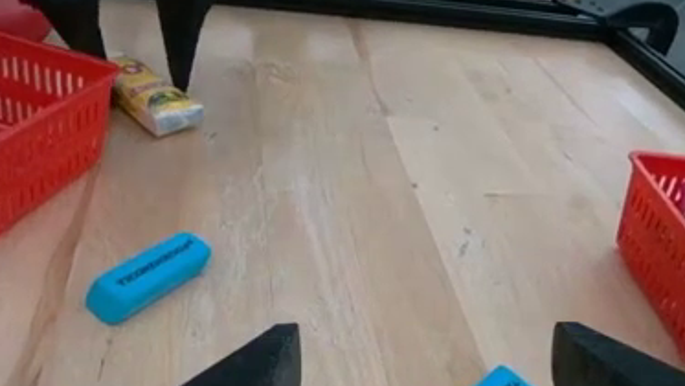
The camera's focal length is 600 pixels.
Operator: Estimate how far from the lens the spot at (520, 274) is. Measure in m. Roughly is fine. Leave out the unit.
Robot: 0.32
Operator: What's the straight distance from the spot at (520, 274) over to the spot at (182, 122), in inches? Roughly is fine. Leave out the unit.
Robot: 9
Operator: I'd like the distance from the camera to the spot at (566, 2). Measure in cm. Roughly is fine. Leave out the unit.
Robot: 72
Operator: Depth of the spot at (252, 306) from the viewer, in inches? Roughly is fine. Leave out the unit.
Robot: 11
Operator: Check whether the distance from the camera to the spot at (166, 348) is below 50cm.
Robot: Yes.
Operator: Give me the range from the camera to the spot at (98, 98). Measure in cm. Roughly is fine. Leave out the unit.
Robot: 32
